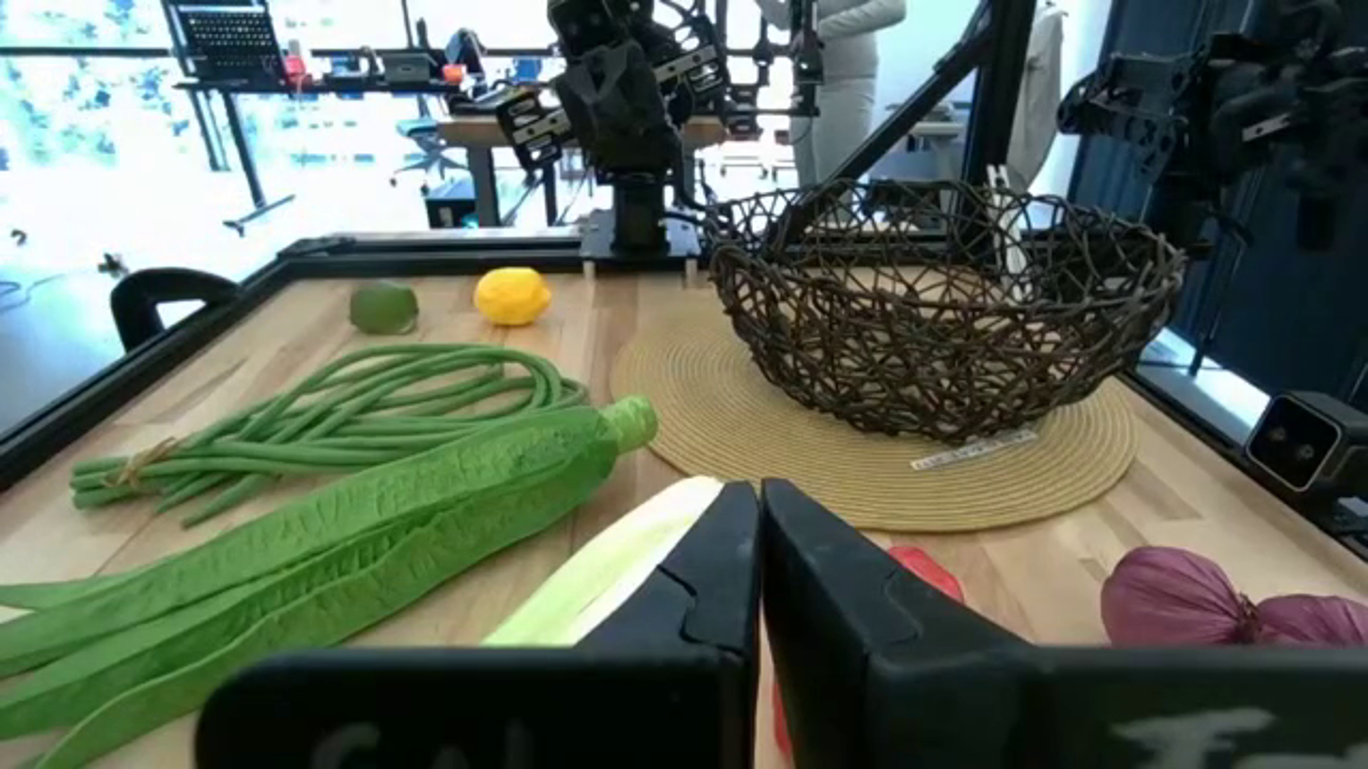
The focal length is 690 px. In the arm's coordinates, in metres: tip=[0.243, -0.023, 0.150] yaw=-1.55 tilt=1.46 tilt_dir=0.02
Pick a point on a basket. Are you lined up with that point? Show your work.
Basket: at (956, 334)
Going straight down, the gripper lands: below the image
Gap right in the image ≈ 0.134 m
Gap up in the image ≈ 0.263 m
Image right, in the arm's axes = (cos(yaw), sin(yaw)) = (cos(-1.55), sin(-1.55)) = (0.021, -1.000)
Image up, in the arm's axes = (-sin(yaw), cos(yaw)) = (1.000, 0.021)
Move = gap right × image right + gap up × image up = 0.134 × (0.021, -1.000) + 0.263 × (1.000, 0.021) = (0.266, -0.128) m
Target = tip + move = (0.243, -0.023) + (0.266, -0.128) = (0.509, -0.151) m
Distance to move = √(0.266² + (-0.128)²) = 0.295 m
Lined up (within 0.02 m)? 0.295 ≥ 0.02, so no
